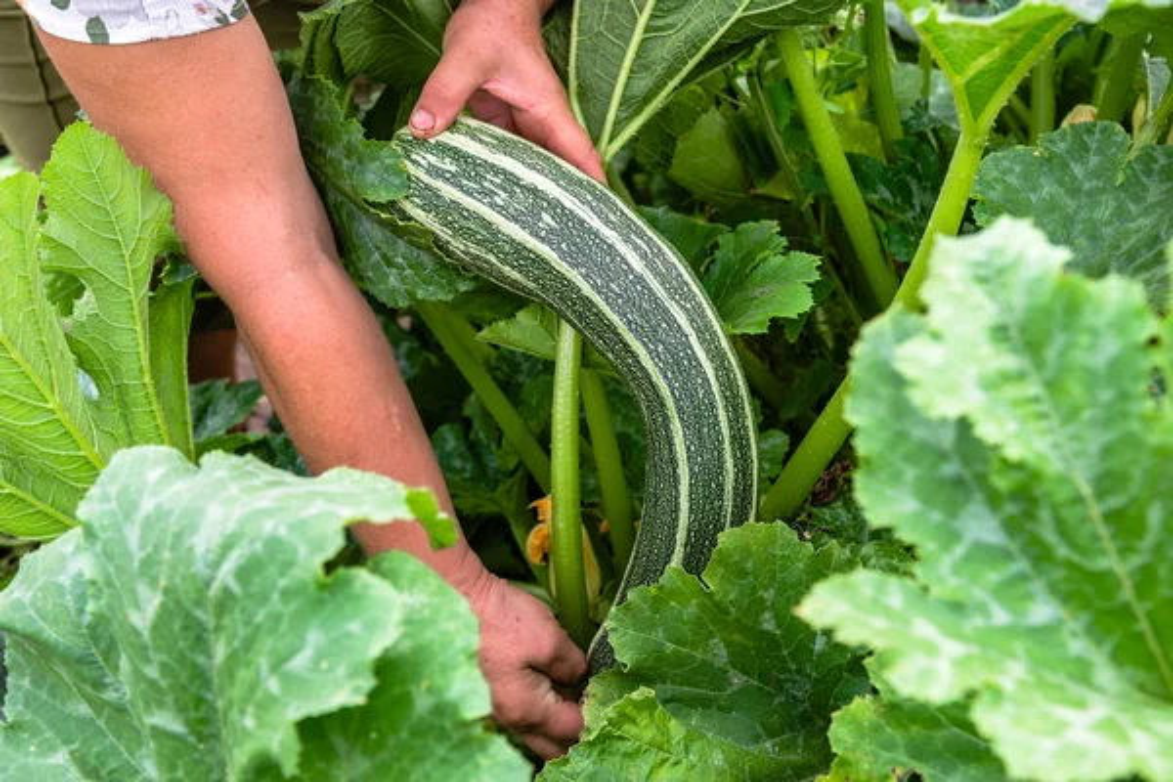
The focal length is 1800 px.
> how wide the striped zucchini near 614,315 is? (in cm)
About 7.5 cm.
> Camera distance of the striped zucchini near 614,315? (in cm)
About 107.7 cm.
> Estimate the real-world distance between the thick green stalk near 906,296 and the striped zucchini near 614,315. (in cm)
About 17.3 cm.
